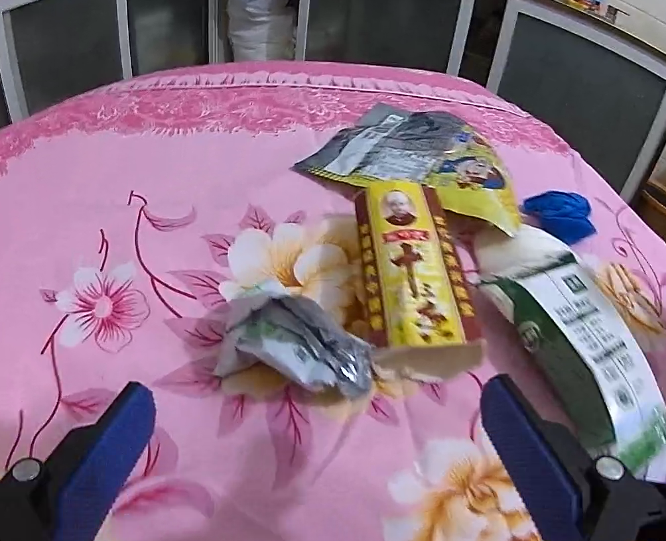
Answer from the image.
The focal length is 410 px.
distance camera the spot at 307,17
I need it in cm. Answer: 130cm.
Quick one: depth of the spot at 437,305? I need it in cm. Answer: 19cm.
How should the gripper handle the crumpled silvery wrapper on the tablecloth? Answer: It should pinch the wrapper gently by a raised fold, as the material is thin and flexible.
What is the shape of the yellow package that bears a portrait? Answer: It is an elongated rectangle.
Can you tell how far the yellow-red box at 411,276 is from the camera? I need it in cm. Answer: 20cm.
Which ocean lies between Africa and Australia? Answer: The Indian Ocean lies between Africa and Australia.
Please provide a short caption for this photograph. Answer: Discarded packaging on a pink floral tablecloth
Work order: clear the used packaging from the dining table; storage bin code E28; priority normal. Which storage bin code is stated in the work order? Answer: The stated storage bin code is E28.
